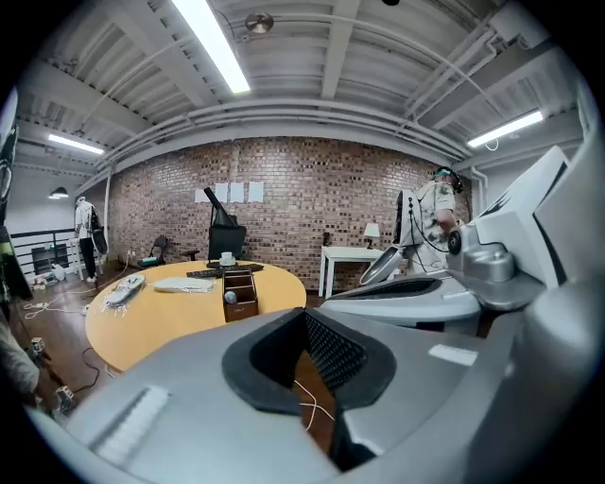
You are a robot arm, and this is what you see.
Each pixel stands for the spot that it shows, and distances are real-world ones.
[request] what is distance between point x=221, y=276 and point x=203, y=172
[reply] That's roughly 211.7 cm.
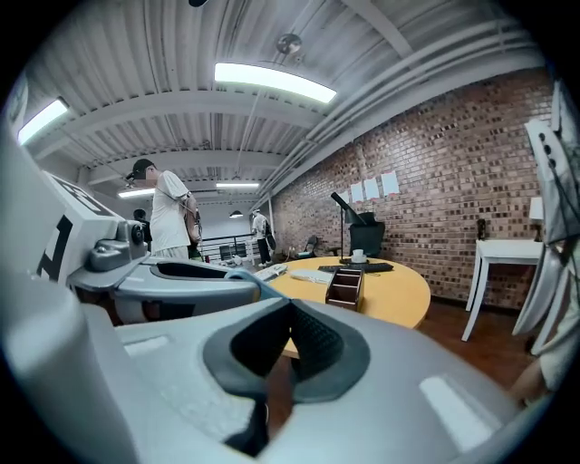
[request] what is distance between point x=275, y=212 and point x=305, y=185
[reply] That's roughly 210.6 cm.
